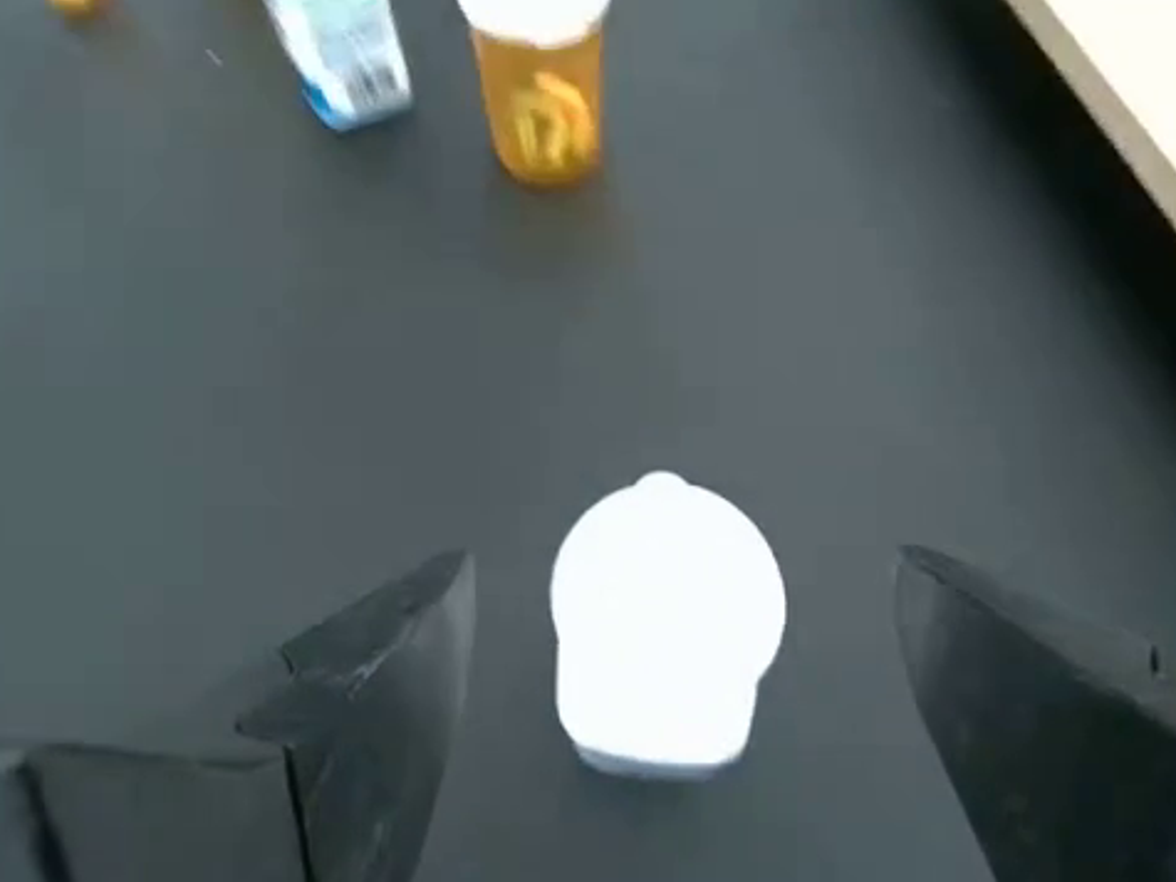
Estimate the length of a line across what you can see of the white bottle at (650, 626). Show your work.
Physical size ≈ 4.0 cm
Edge pixels: (555, 626), (783, 626)
Apparent size = 783 - 555 = 228 px
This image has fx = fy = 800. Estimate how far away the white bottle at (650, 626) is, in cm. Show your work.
Depth = focal length × physical size / apparent size = 800 × 4.0 / 228 = 14.0 cm
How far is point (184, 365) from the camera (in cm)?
25.7
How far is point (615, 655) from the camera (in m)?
0.133
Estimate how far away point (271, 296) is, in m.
0.268
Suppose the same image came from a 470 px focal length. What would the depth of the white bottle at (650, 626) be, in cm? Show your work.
Depth = focal length × physical size / apparent size = 470 × 4.0 / 228 = 8.2 cm
